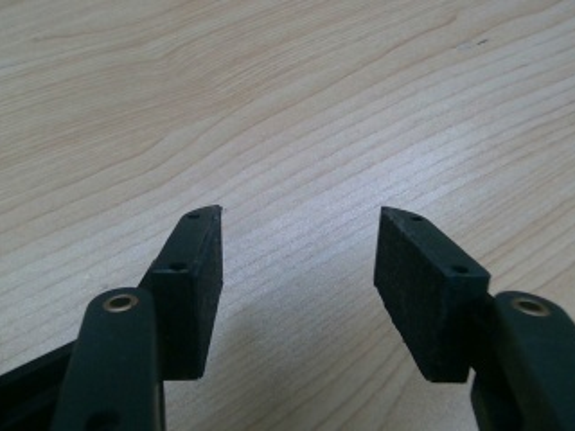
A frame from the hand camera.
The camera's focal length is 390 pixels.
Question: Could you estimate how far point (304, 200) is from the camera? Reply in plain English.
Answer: Seen from the camera, point (304, 200) lies at a depth of 5.7 in.

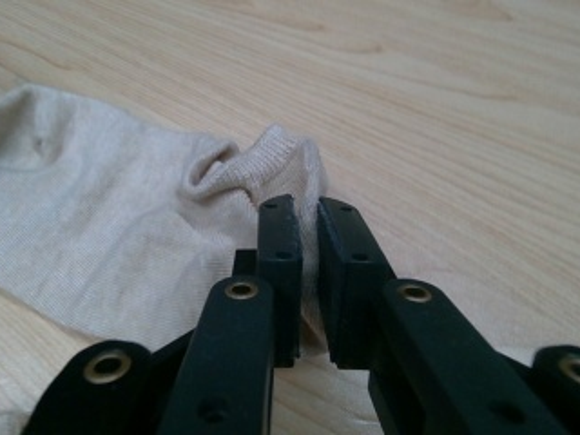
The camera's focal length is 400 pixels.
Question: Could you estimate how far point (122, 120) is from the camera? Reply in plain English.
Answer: Seen from the camera, point (122, 120) lies at a depth of 6.2 in.

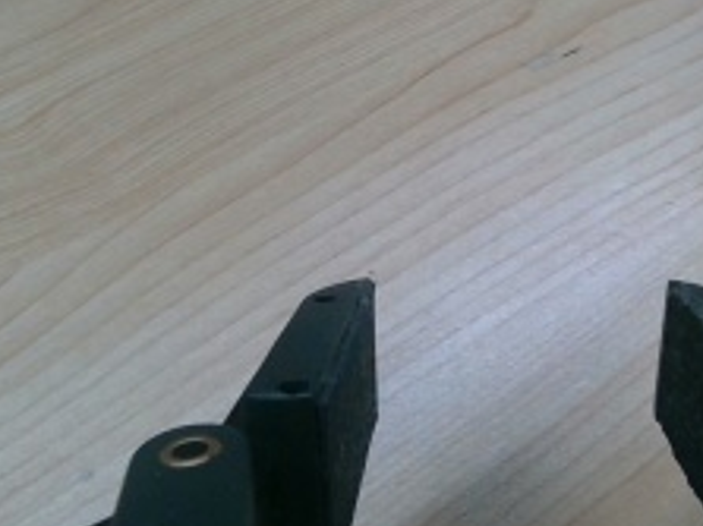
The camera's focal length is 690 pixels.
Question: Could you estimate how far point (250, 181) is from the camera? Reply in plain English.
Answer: Seen from the camera, point (250, 181) lies at a depth of 7.1 in.

